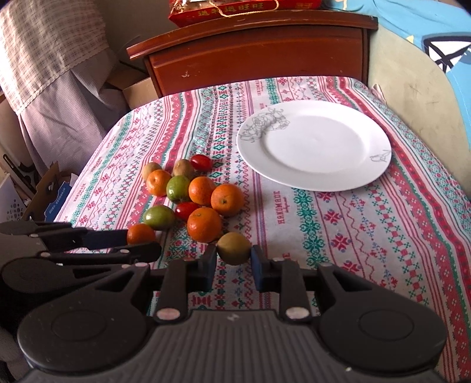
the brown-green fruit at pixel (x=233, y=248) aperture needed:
2 cm.
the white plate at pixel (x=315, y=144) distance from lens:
26 cm.
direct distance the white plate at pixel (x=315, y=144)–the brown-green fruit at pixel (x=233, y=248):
19 cm.
